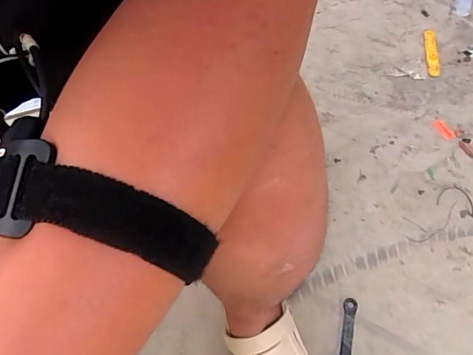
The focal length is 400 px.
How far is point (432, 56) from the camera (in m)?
1.000
